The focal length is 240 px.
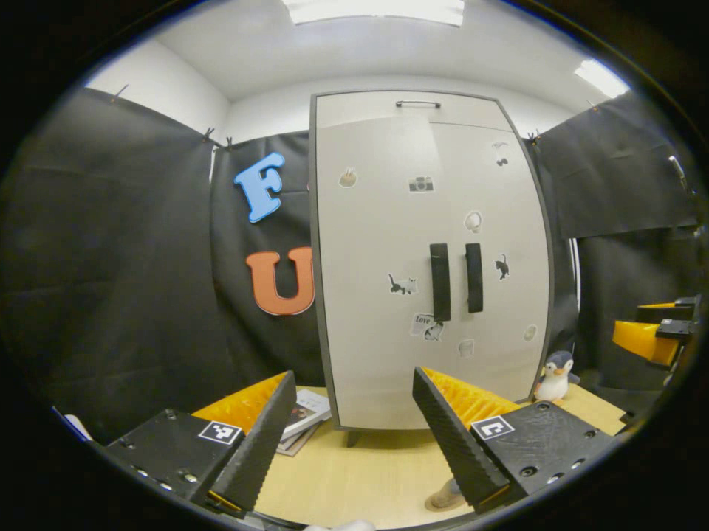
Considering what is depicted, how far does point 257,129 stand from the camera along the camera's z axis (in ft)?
4.043

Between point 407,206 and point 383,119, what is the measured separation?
0.250 metres

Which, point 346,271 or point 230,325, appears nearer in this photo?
point 346,271

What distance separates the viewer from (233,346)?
91.0cm

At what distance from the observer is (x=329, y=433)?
0.529 m

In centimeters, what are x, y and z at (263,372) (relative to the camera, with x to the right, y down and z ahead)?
(-41.4, 54.7, 91.3)

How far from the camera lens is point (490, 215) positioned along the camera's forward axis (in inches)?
15.85

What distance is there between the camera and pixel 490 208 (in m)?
0.403

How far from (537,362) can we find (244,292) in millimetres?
1043

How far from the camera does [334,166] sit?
1.390 feet

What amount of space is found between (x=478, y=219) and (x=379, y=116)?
0.336 metres

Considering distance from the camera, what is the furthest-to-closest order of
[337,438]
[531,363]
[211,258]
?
[211,258]
[337,438]
[531,363]

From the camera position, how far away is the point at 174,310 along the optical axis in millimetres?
641

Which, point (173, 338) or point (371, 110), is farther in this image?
point (173, 338)

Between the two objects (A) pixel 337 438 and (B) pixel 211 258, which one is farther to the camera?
(B) pixel 211 258

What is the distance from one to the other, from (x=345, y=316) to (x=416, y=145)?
0.409 m

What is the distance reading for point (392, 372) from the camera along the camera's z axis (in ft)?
1.316

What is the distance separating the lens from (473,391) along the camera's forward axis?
97 mm

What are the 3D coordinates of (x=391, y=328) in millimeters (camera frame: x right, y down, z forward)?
(67, 128, 403)

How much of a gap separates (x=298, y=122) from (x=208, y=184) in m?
0.803

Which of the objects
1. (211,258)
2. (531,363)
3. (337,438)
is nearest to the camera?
(531,363)

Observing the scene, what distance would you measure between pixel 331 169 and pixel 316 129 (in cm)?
13.3

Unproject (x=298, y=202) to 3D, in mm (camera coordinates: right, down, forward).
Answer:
(-228, -294, 916)
